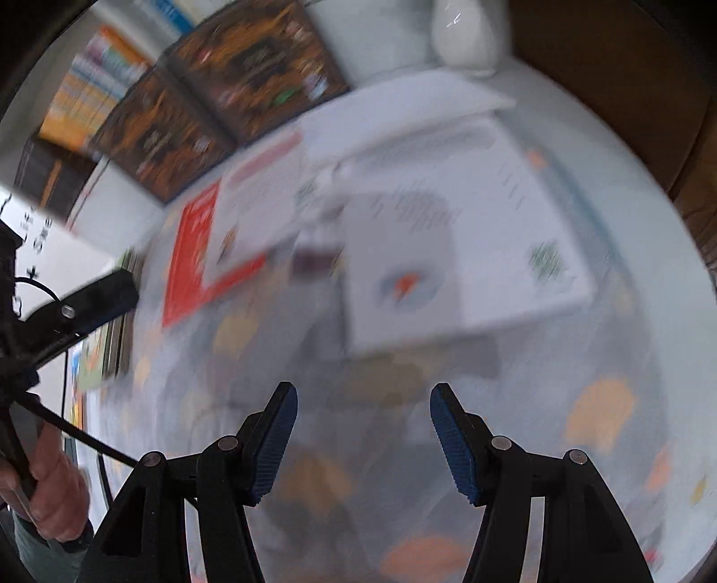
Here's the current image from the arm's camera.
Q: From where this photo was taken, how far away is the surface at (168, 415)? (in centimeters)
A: Roughly 23.5 centimeters from the viewpoint.
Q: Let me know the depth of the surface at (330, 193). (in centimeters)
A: 22.1 centimeters, roughly.
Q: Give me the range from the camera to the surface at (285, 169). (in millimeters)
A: It's 263 millimeters away.
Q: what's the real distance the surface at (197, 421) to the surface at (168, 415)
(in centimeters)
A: Around 5.9 centimeters.
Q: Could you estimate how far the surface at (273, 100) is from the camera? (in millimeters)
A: Somewhere near 297 millimeters.
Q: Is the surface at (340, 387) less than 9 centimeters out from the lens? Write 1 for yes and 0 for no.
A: 0
